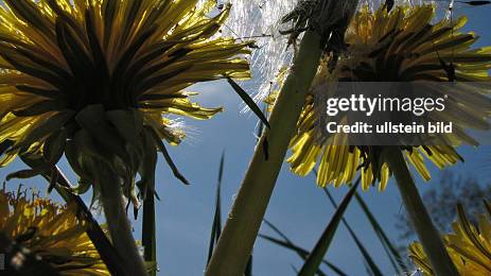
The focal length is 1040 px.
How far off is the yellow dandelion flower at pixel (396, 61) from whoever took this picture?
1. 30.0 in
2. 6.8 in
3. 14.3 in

2

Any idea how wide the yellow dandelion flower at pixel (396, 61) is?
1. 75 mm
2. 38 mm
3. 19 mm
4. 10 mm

2

